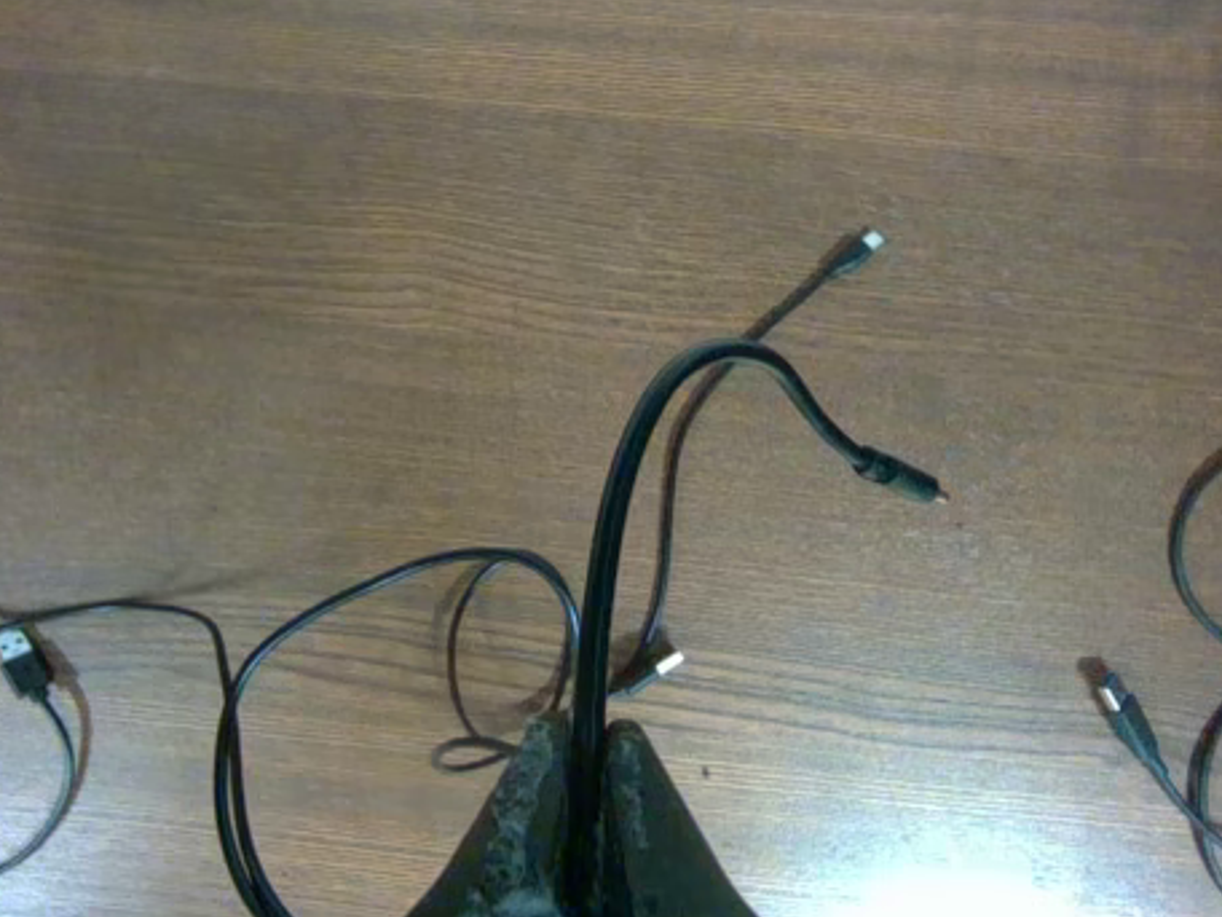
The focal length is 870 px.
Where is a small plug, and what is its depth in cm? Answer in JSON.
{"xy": [28, 674], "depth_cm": 38.3}
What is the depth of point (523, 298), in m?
0.40
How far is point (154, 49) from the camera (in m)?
0.41
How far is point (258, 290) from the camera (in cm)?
39.8
